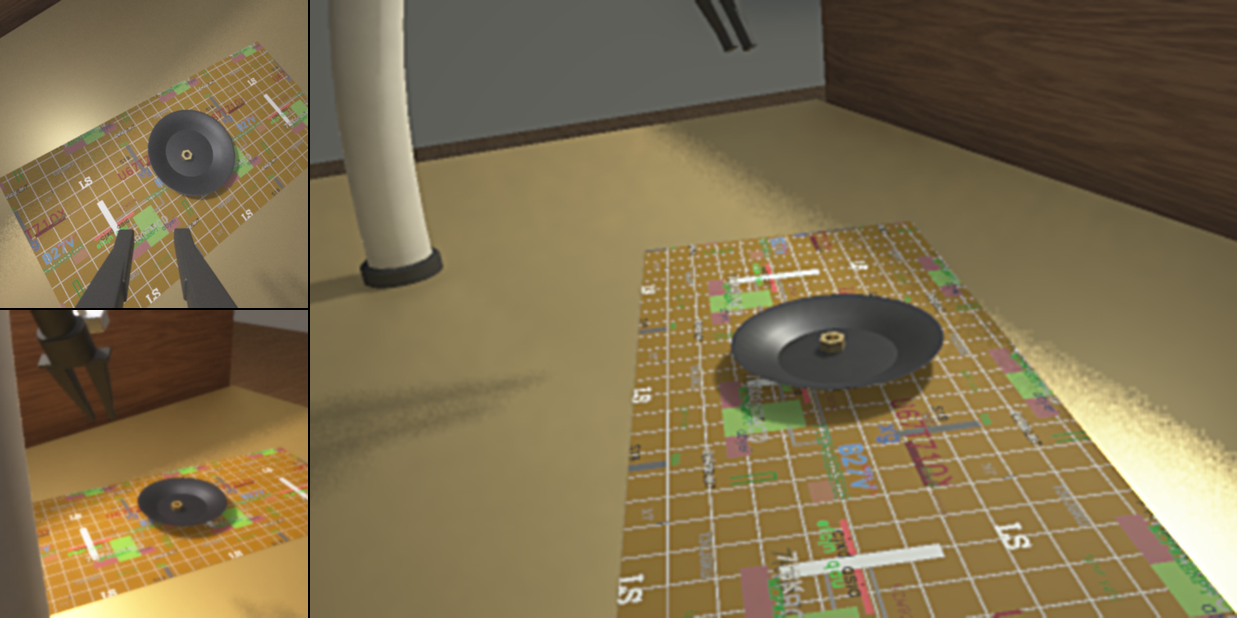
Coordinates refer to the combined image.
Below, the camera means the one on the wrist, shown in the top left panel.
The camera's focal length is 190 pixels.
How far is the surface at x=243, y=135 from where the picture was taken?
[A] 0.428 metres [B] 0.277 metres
A
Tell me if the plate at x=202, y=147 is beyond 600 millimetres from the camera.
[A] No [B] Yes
A
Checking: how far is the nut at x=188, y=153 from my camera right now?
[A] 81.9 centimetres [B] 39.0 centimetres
B
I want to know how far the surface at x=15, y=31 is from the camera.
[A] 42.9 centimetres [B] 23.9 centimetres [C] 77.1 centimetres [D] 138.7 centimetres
A
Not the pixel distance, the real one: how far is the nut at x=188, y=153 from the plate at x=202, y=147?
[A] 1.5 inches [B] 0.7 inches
A
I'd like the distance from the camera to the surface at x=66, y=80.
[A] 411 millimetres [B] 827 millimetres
A
